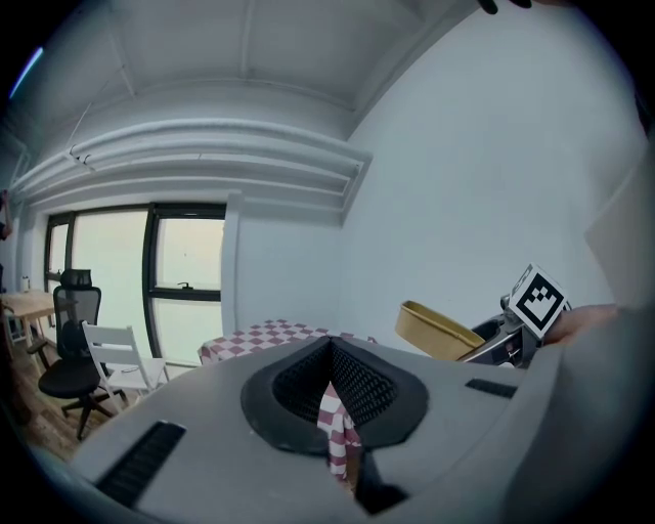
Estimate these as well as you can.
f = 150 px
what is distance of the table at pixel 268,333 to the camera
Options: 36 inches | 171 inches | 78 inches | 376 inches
36 inches

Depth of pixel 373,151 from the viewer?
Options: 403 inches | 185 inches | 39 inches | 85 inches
39 inches

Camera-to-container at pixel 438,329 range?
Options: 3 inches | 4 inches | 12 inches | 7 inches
7 inches

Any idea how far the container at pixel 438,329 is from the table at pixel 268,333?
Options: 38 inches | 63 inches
38 inches

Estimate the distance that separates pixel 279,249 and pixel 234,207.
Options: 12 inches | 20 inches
20 inches

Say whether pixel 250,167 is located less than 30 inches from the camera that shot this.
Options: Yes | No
No

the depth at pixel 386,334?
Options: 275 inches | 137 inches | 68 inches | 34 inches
34 inches

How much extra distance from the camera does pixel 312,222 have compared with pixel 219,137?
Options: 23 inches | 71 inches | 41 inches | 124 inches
23 inches

